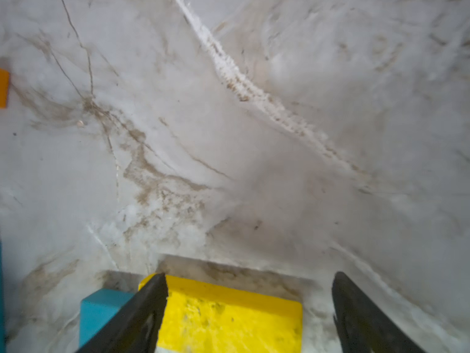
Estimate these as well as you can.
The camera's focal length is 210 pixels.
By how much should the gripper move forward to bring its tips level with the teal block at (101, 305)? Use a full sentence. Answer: Ignoring sideways offset, the teal block at (101, 305) is ahead of the fingertips along the approach axis by 1.0 centimetres.
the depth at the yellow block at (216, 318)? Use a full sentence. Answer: In camera coordinates, the yellow block at (216, 318) has a depth of 10.4 centimetres.
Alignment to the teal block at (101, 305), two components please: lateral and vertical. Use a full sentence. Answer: Aligning the claw with the teal block at (101, 305) in the tool frame takes 8.7 centimetres left and 3.3 centimetres down.
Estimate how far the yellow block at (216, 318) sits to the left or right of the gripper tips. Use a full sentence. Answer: The lateral shift required before the jaws line up with the yellow block at (216, 318) is 1.8 centimetres left.
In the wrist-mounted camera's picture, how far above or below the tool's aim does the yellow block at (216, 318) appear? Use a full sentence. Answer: In end-effector coordinates, the vertical delta from the gripper's pointing axis to the yellow block at (216, 318) is 2.2 centimetres down.
